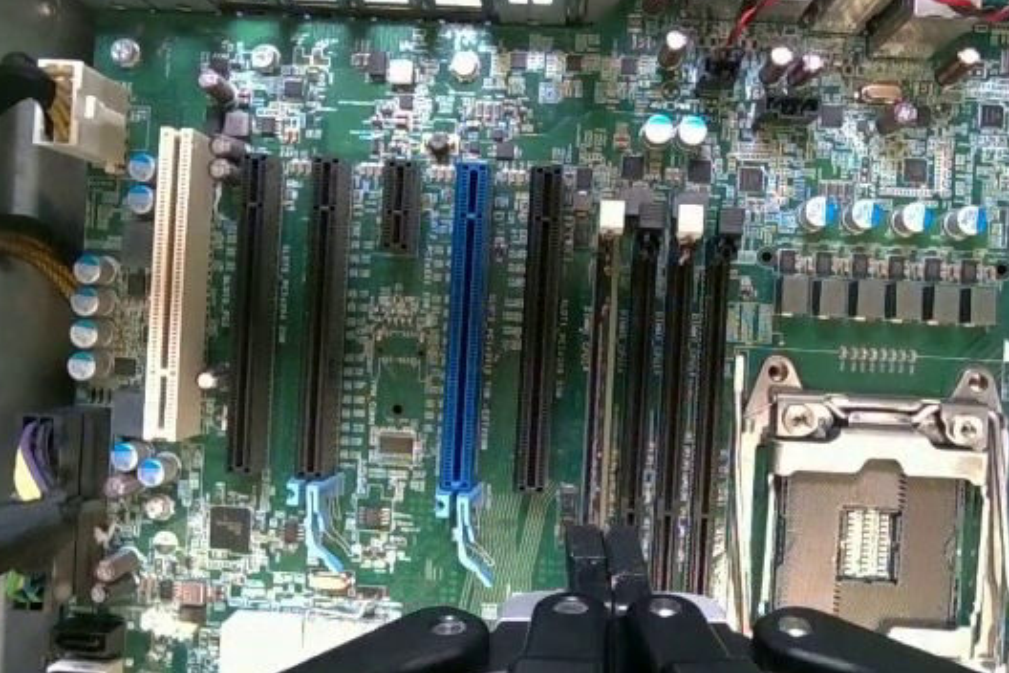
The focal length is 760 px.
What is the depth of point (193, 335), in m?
0.210
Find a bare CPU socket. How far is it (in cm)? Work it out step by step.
Pixel: (870, 528)
Edges: (768, 505), (1003, 519)
Size in the image = sqrt((1003 - 768)^2 + (519 - 505)^2) = 235 px
Actual size: about 6.6 cm
Distance = focal length * actual size / size in the image = 760 * 6.6 / 235 = 21.3 cm
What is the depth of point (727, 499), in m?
0.210
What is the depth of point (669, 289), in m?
0.210
